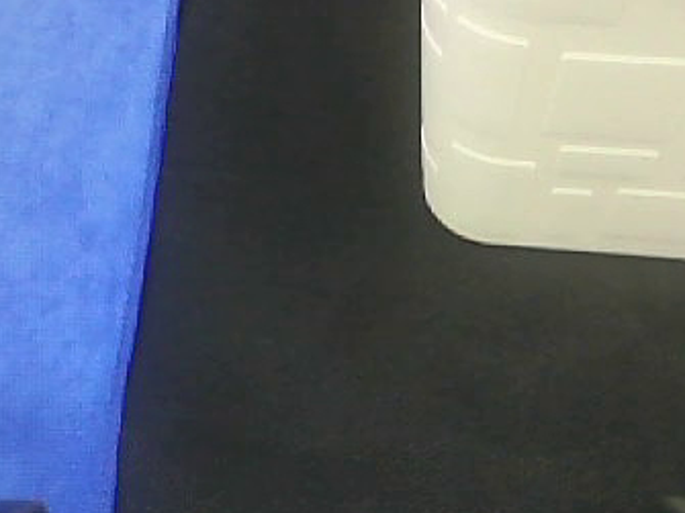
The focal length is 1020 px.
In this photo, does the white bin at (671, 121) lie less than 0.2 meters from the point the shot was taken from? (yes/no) No.
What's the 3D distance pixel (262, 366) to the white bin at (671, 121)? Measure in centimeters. 18.6 centimeters.
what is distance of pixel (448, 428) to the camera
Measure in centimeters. 40.6 centimeters.
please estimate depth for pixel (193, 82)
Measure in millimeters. 526 millimeters.
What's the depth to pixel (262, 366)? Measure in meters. 0.422 meters.
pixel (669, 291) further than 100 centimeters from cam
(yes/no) No.
